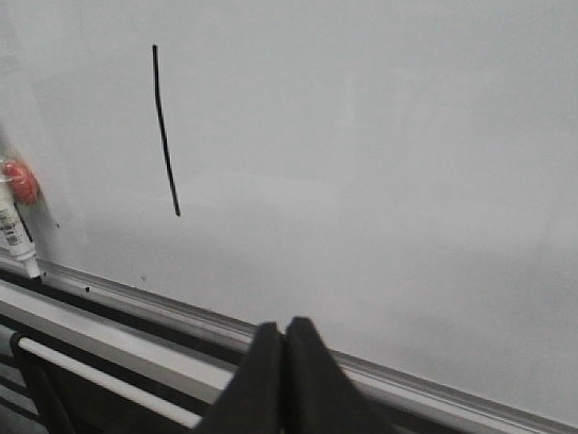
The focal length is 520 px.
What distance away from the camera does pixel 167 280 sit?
0.990 feet

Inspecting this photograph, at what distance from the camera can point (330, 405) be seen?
0.079 metres

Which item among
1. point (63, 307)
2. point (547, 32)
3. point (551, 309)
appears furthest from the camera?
point (63, 307)

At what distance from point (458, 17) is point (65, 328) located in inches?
14.29

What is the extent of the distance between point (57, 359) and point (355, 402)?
0.442 meters

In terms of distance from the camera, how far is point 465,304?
0.198m

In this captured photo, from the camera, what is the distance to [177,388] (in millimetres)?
354

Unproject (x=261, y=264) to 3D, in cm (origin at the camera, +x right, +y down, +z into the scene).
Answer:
(-1.3, 2.3, 25.0)

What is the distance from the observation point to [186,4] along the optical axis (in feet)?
0.678

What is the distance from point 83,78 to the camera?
0.854 feet

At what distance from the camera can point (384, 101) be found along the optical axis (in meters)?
0.179

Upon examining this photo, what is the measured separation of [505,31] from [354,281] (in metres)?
0.114

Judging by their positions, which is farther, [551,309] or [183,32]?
[183,32]

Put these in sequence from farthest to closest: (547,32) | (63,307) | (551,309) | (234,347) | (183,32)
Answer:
1. (63,307)
2. (234,347)
3. (183,32)
4. (551,309)
5. (547,32)

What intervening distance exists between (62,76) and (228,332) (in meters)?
0.160

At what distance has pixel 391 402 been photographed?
0.250 m

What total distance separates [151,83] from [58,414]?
44.3 centimetres

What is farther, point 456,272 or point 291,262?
point 291,262

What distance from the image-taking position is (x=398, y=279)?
0.687ft

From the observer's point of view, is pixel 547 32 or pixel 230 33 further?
pixel 230 33

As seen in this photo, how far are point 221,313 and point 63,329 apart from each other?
0.188m

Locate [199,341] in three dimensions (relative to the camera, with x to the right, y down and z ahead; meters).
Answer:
(-0.053, 0.074, 0.309)

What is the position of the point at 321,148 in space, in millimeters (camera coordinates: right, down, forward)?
(13, -27, 202)
